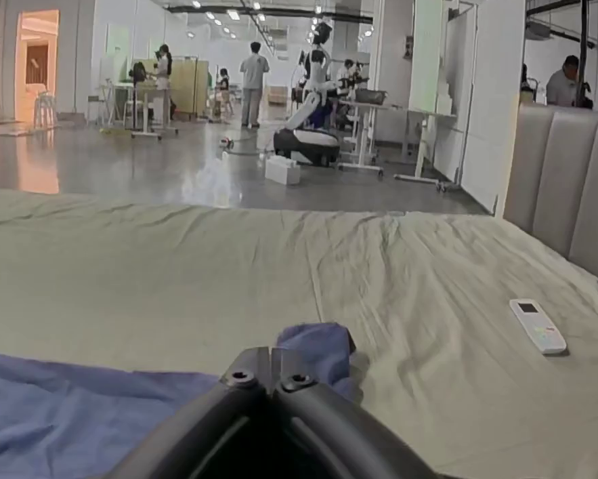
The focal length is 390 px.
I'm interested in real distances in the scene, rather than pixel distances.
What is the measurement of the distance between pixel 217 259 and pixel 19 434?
18.40 inches

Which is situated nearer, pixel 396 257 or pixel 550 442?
pixel 550 442

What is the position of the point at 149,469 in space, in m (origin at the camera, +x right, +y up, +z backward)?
(-0.028, -0.047, -0.065)

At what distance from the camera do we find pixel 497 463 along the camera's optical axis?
31.6 cm

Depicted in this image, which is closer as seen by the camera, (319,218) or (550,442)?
(550,442)

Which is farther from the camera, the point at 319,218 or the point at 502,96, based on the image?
the point at 502,96

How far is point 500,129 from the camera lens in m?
2.57

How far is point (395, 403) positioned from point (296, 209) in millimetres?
2440

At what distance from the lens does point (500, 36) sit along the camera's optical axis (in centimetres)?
243.4

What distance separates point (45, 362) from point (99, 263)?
0.27 metres

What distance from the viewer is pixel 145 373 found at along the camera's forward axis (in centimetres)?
40.2

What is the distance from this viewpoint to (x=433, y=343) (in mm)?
509

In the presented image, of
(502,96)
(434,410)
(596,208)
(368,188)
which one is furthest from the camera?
(368,188)

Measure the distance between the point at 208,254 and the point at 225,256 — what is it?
0.04m

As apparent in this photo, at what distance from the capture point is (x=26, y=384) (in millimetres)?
336

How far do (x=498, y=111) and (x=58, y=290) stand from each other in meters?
3.00

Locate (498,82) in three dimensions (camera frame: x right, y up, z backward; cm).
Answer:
(157.6, 116.7, -257.5)

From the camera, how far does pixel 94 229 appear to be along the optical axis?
2.474ft

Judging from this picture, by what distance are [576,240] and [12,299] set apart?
1.10m

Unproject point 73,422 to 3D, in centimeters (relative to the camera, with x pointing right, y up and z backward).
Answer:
(-21.7, -18.9, -31.4)

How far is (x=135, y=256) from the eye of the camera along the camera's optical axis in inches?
26.21

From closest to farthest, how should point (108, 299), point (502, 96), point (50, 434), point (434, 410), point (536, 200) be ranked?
point (50, 434)
point (434, 410)
point (108, 299)
point (536, 200)
point (502, 96)

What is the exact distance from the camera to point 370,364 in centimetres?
46.4
